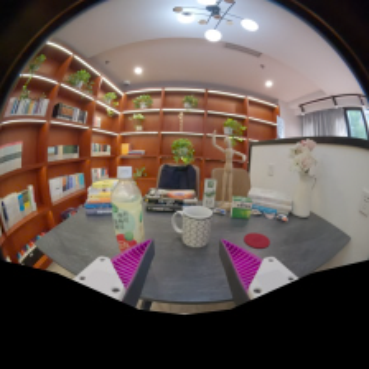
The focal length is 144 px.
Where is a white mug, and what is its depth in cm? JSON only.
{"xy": [194, 226], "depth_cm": 35.2}
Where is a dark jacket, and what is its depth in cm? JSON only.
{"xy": [179, 174], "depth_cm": 127.2}
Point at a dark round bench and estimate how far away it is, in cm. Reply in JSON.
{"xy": [256, 241], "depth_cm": 38.0}
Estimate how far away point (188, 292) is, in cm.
21.3
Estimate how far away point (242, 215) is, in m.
0.55
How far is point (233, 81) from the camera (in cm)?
201.8
